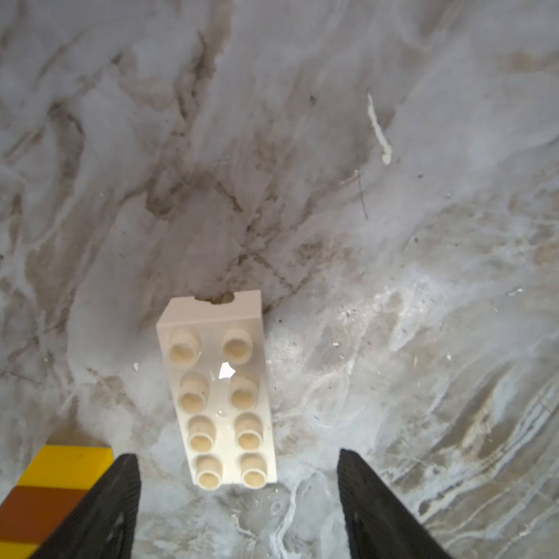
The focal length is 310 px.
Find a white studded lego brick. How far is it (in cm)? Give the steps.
Location: (212, 336)
Edges: (172, 396), (267, 388)
Size in pixels = sqrt((267 - 172)^2 + (396 - 388)^2) = 95 px
True size: about 3.0 cm
Distance from the camera = focal length * true size / size in pixels = 310 * 3.0 / 95 = 9.8 cm
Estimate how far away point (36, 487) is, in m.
0.124
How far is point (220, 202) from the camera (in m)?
0.098
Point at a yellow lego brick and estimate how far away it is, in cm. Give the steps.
Location: (63, 466)
Edges: (64, 488), (66, 445)
Size in pixels = sqrt((66 - 64)^2 + (488 - 445)^2) = 43 px
True size: about 1.8 cm
Distance from the camera = focal length * true size / size in pixels = 310 * 1.8 / 43 = 13.0 cm
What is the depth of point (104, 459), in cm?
13.5
